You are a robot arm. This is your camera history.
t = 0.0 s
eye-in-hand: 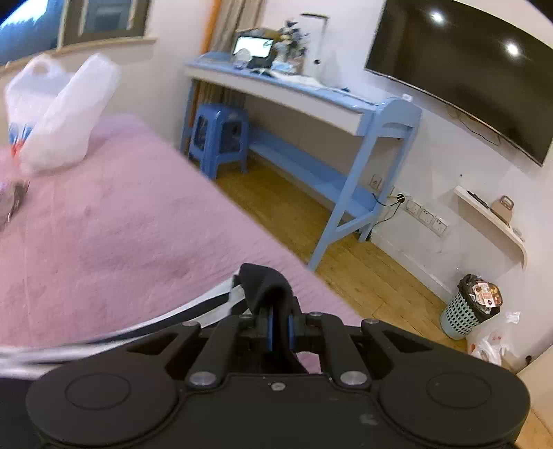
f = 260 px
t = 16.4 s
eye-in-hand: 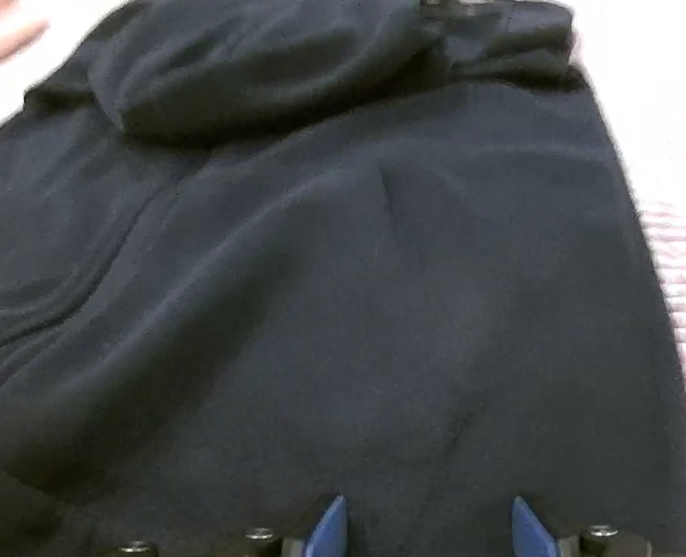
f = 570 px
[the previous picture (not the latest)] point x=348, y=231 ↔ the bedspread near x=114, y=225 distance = 102.3 cm
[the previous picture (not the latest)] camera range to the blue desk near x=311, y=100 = 80.2 cm
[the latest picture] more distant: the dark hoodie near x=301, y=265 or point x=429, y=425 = The dark hoodie near x=301, y=265
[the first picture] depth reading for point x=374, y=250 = 137.6 cm
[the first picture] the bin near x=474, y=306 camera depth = 84.1 cm
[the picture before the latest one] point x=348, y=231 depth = 118.7 cm
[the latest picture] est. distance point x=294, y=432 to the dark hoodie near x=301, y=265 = 7.8 cm
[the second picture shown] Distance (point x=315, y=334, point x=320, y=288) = 2.4 cm
